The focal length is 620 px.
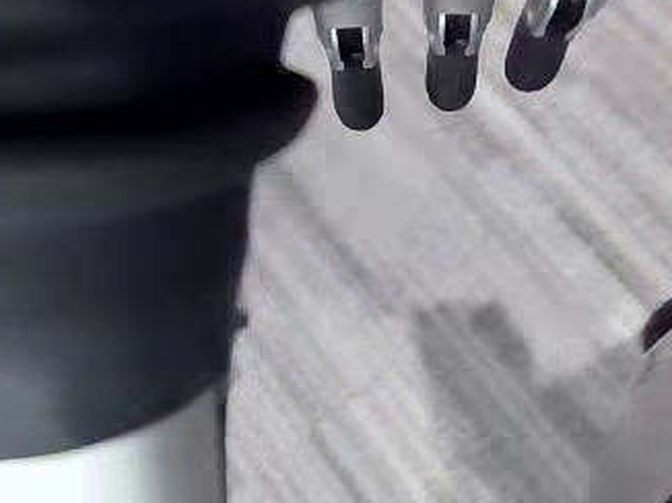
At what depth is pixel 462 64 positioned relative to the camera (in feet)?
0.605

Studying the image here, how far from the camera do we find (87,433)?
6.7 centimetres

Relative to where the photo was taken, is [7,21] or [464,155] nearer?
[7,21]

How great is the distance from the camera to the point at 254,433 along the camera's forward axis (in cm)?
67.0

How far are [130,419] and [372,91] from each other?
0.424 feet

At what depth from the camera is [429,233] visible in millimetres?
608

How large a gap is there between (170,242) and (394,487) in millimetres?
604

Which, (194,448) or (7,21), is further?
(194,448)

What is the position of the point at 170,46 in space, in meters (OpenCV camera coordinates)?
(-0.013, -0.016, 0.050)

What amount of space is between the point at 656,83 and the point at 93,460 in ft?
1.945

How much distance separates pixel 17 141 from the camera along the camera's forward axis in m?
0.046

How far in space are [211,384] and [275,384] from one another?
0.601 m

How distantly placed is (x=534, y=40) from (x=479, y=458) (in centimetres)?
49.6

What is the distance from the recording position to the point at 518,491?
56.9 cm

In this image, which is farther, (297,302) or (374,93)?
(297,302)

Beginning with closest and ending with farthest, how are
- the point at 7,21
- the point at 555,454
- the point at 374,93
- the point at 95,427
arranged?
the point at 7,21 → the point at 95,427 → the point at 374,93 → the point at 555,454

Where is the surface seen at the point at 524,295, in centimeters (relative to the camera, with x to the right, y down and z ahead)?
(17.7, 4.1, 57.4)

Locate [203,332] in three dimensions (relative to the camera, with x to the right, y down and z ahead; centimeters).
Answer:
(-1.5, 0.9, 7.0)

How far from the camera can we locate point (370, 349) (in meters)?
0.626

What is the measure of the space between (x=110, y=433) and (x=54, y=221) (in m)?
0.029

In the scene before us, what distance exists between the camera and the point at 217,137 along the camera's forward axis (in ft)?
0.177

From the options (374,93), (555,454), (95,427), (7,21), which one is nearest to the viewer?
(7,21)

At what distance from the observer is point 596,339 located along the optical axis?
55.0 centimetres
